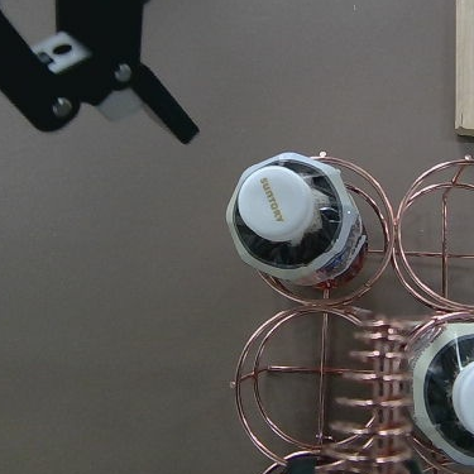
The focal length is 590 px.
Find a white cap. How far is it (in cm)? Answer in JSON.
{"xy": [277, 201], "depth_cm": 26.5}
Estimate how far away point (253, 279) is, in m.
0.45
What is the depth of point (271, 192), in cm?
26.6
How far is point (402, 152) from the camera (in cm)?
48.5
